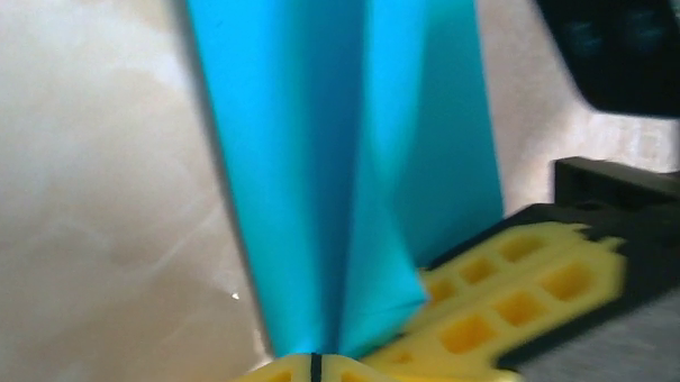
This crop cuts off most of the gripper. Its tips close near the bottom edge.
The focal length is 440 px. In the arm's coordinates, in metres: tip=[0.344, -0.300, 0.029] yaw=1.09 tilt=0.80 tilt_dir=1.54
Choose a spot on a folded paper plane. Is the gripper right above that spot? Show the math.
Folded paper plane: at (331, 134)
Where the gripper would land: (280, 359)
Offset right in the picture ≈ 0.014 m
Offset up in the picture ≈ 0.051 m
Picture right, in the arm's axes = (cos(yaw), sin(yaw)) = (cos(1.09), sin(1.09)) = (0.462, 0.887)
Picture up, in the arm's axes = (-sin(yaw), cos(yaw)) = (-0.887, 0.462)
Move = offset right × picture right + offset up × picture up = 0.014 × (0.462, 0.887) + 0.051 × (-0.887, 0.462) = (-0.039, 0.036) m
Target = tip + move = (0.344, -0.300) + (-0.039, 0.036) = (0.305, -0.264) m
Distance to move = √((-0.039)² + 0.036²) = 0.053 m
Lined up (within 0.02 m)? 0.053 ≥ 0.02, so no
